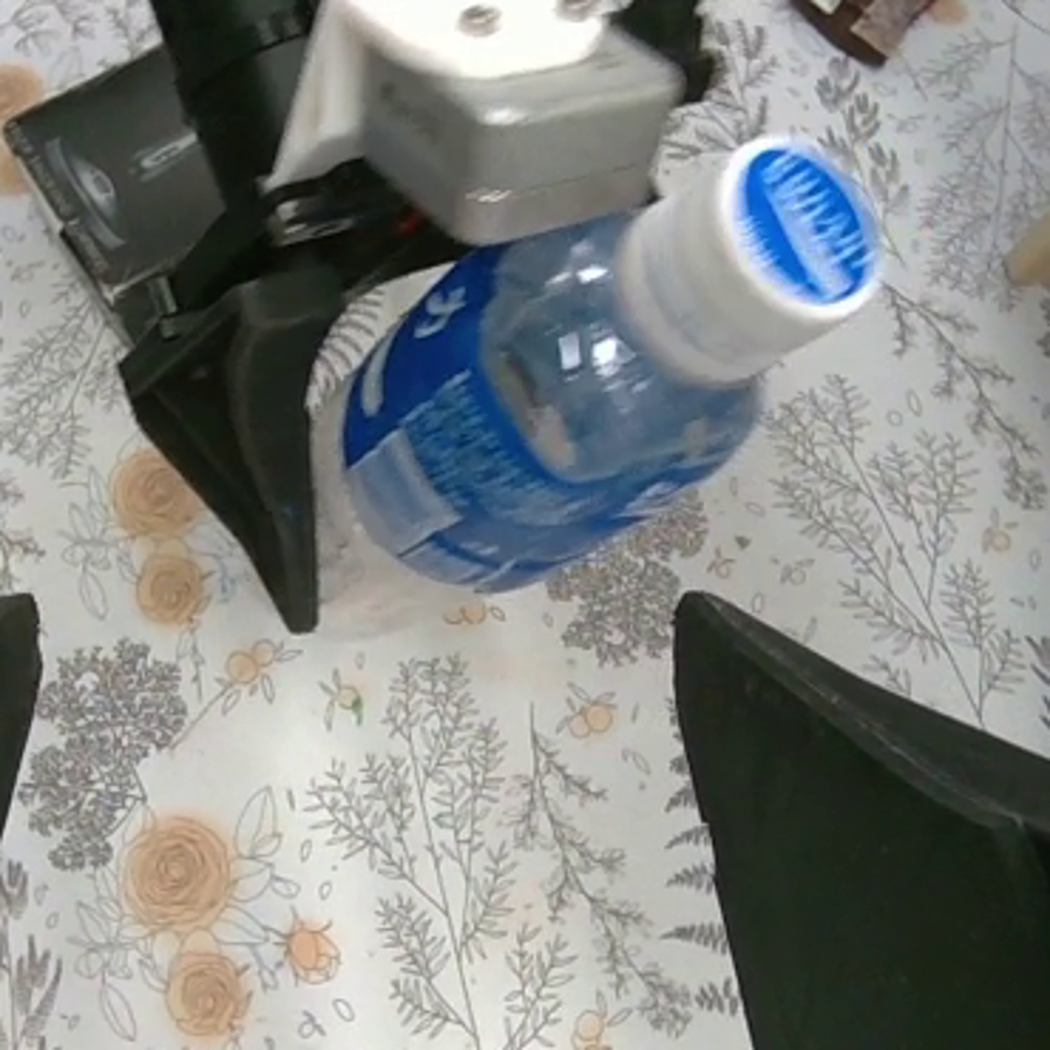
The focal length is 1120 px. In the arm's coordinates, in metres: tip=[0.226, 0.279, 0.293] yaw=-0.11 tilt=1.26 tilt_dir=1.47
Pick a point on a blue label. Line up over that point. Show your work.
Blue label: pixel (801, 211)
Spot straight below the gripper: (378, 821)
Offset right in the picture ≈ 0.063 m
Offset up in the picture ≈ 0.056 m
Picture right, in the arm's axes = (cos(yaw), sin(yaw)) = (cos(-0.11), sin(-0.11)) = (0.994, -0.110)
Picture up, in the arm's axes = (-sin(yaw), cos(yaw)) = (0.110, 0.994)
Move = offset right * picture right + offset up * picture up = 0.063 * (0.994, -0.110) + 0.056 * (0.110, 0.994) = (0.069, 0.049) m
New position = tip + move = (0.226, 0.279) + (0.069, 0.049) = (0.295, 0.328) m
Distance to move = sqrt(0.069^2 + 0.049^2) = 0.085 m
Already lined up (within 0.02 m)? 0.085 >= 0.02, so no
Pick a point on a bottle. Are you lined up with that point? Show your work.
Bottle: pixel (568, 381)
Spot straight below the gripper: (378, 821)
Offset right in the picture ≈ 0.034 m
Offset up in the picture ≈ 0.045 m
Picture right, in the arm's axes = (cos(yaw), sin(yaw)) = (cos(-0.11), sin(-0.11)) = (0.994, -0.110)
Picture up, in the arm's axes = (-sin(yaw), cos(yaw)) = (0.110, 0.994)
Move = offset right * picture right + offset up * picture up = 0.034 * (0.994, -0.110) + 0.045 * (0.110, 0.994) = (0.039, 0.041) m
New position = tip + move = (0.226, 0.279) + (0.039, 0.041) = (0.265, 0.320) m
Distance to move = sqrt(0.039^2 + 0.041^2) = 0.057 m
Lined up (within 0.02 m)? 0.057 >= 0.02, so no
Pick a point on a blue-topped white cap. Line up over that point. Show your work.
Blue-topped white cap: pixel (756, 253)
Spot straight below the gripper: (378, 821)
Offset right in the picture ≈ 0.055 m
Offset up in the picture ≈ 0.048 m
Picture right, in the arm's axes = (cos(yaw), sin(yaw)) = (cos(-0.11), sin(-0.11)) = (0.994, -0.110)
Picture up, in the arm's axes = (-sin(yaw), cos(yaw)) = (0.110, 0.994)
Move = offset right * picture right + offset up * picture up = 0.055 * (0.994, -0.110) + 0.048 * (0.110, 0.994) = (0.060, 0.042) m
New position = tip + move = (0.226, 0.279) + (0.060, 0.042) = (0.286, 0.321) m
Distance to move = sqrt(0.060^2 + 0.042^2) = 0.073 m
Already lined up (within 0.02 m)? 0.073 >= 0.02, so no
